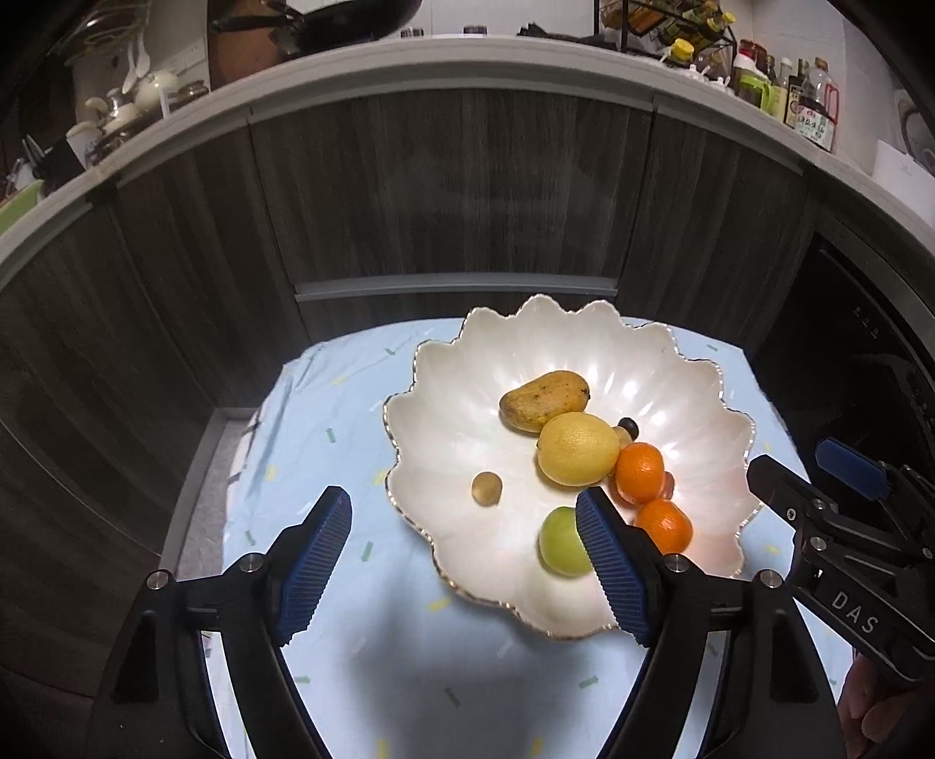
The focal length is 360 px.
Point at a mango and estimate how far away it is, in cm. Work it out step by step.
Position in the image: (544, 400)
Edges: (505, 422), (586, 382)
Apparent size = √((586 − 505)² + (422 − 382)²) = 90 px
True size ≈ 7.5 cm
Depth = focal length × true size / apparent size = 360 × 7.5 / 90 = 30.0 cm
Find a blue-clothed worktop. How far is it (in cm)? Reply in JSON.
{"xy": [363, 643], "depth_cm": 19.0}
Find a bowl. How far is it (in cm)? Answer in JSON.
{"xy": [468, 409], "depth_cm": 29.8}
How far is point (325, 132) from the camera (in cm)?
37.3
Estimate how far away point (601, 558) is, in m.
0.089
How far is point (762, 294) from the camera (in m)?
0.544
